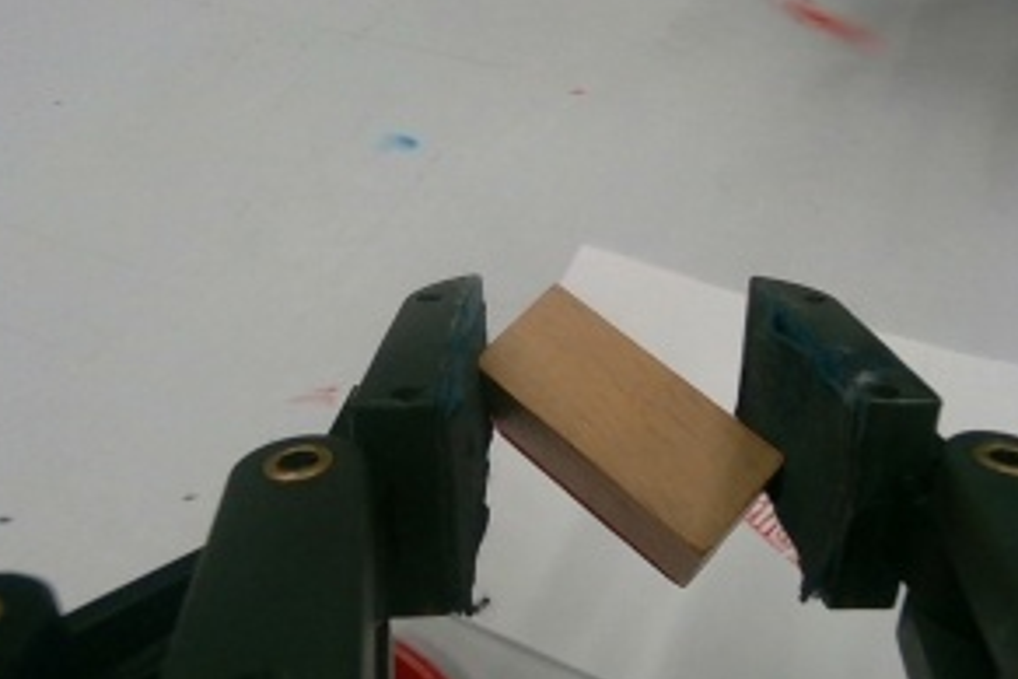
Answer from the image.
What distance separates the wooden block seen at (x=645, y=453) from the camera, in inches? 3.4in
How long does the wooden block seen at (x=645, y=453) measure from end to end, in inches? 1.4in
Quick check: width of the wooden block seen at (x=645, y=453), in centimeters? 1.9cm
